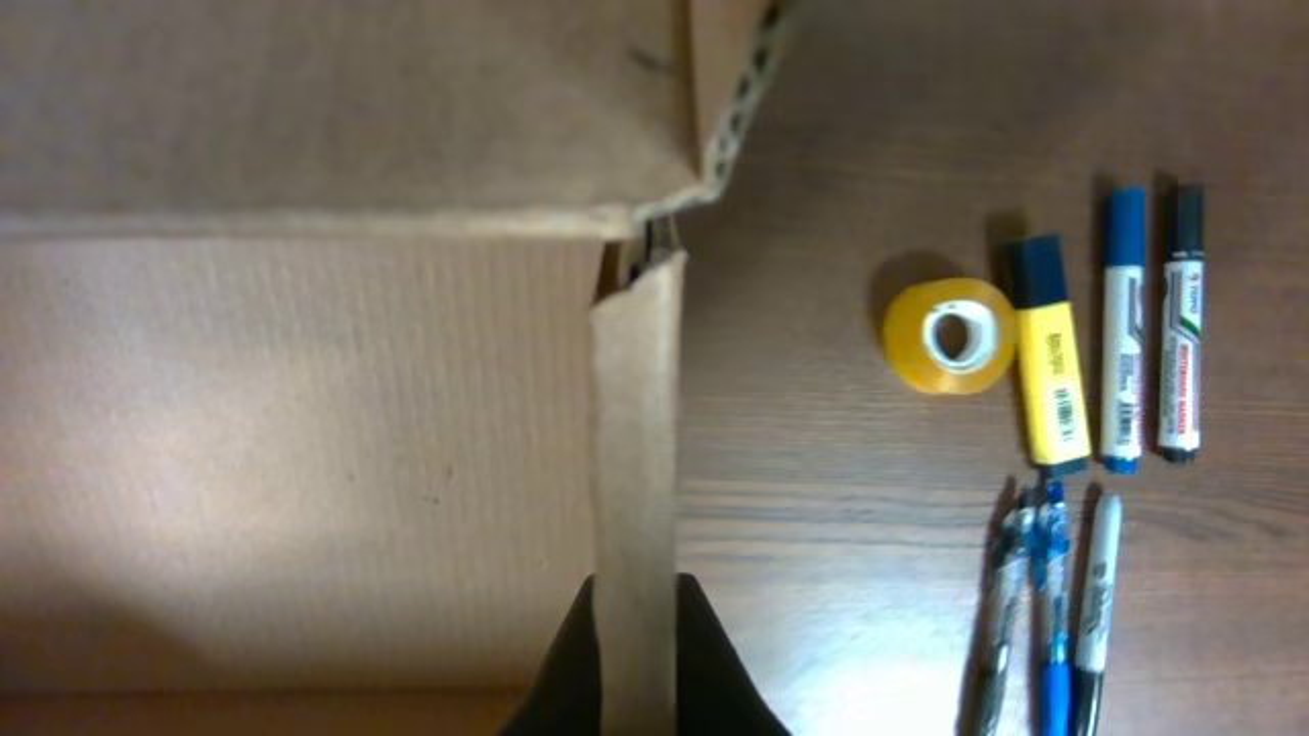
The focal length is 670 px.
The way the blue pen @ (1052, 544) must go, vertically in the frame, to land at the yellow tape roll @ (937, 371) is up.
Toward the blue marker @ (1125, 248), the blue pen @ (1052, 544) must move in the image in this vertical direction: up.
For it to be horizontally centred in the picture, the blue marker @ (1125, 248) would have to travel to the left.
